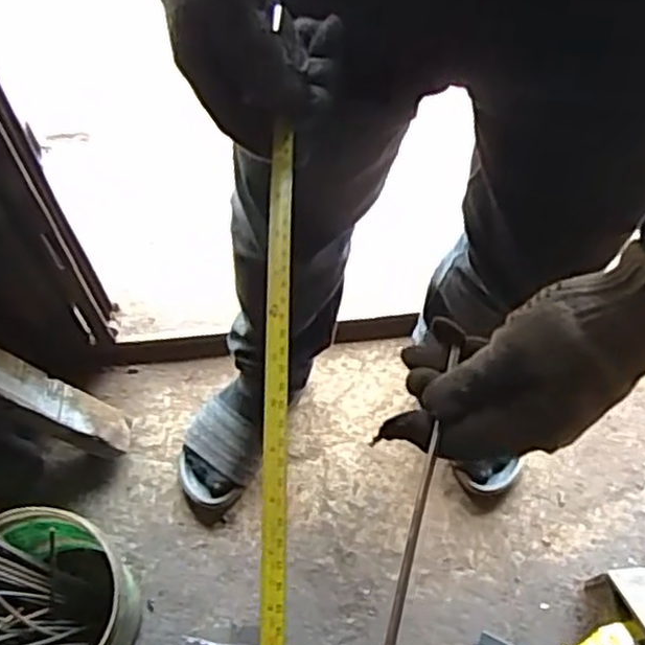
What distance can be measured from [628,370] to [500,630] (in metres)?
0.65

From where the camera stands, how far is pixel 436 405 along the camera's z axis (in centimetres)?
41.5

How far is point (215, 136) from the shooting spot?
145.6cm

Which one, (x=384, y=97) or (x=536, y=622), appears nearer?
(x=384, y=97)

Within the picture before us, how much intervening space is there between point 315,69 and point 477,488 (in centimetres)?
67.0

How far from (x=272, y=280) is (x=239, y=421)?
22.84 inches

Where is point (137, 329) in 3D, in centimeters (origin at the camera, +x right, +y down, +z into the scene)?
(-27.2, 1.6, 109.3)

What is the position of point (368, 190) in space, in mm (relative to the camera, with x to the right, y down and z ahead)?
(38, -109, 688)

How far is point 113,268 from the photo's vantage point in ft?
4.31

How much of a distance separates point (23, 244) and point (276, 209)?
1.562 ft

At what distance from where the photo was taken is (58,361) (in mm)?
995

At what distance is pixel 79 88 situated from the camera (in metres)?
1.30

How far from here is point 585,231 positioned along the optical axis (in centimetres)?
62.1

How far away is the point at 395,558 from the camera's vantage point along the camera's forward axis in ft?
3.12

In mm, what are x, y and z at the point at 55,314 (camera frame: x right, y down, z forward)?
(-355, -6, 990)

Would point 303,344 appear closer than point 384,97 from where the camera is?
No

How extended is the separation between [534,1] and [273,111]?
0.28m

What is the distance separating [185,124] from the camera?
4.705 ft

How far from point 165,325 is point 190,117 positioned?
49.0 centimetres

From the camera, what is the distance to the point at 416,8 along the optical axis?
606mm
